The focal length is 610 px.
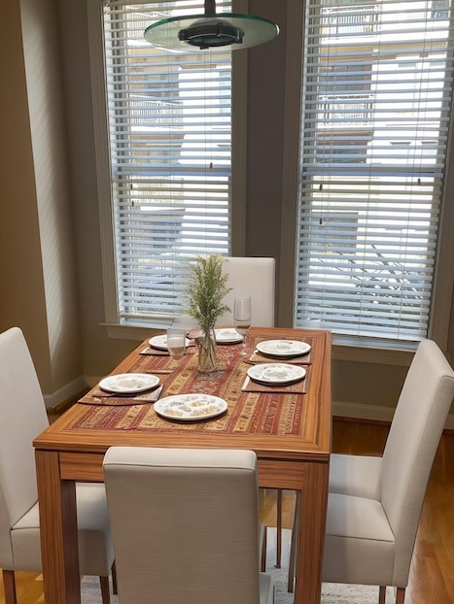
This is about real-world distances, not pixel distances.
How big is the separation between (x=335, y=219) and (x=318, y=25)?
1057 millimetres

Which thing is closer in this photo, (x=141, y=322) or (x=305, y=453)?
(x=305, y=453)

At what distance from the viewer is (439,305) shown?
11.6 feet

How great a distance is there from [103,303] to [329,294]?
1.53 meters

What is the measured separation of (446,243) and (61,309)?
2417 millimetres

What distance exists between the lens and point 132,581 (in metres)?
1.27

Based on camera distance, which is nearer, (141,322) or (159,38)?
(159,38)

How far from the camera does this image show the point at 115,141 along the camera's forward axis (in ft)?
13.0

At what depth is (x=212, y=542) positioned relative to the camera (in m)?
1.21

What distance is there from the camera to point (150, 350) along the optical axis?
94.4 inches

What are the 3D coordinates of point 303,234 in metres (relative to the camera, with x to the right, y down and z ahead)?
(0.46, -0.40, 3.74)

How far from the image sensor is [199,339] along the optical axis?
213 centimetres

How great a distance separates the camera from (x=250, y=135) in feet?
12.1

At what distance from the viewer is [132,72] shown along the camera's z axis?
382cm

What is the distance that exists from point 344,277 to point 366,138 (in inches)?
31.3

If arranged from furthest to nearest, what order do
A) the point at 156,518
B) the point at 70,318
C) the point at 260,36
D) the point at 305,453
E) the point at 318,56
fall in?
the point at 70,318 → the point at 318,56 → the point at 260,36 → the point at 305,453 → the point at 156,518

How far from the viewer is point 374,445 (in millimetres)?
3458

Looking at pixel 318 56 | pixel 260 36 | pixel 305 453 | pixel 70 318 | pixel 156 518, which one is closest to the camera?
pixel 156 518

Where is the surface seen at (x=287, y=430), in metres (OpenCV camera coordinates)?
(0.16, 0.34, 1.60)

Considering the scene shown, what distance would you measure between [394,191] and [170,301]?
1.55 meters

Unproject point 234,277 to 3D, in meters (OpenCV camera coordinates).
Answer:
(0.04, -0.12, 2.96)

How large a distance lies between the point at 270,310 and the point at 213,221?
111 centimetres

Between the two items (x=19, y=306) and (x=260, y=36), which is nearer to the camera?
(x=260, y=36)
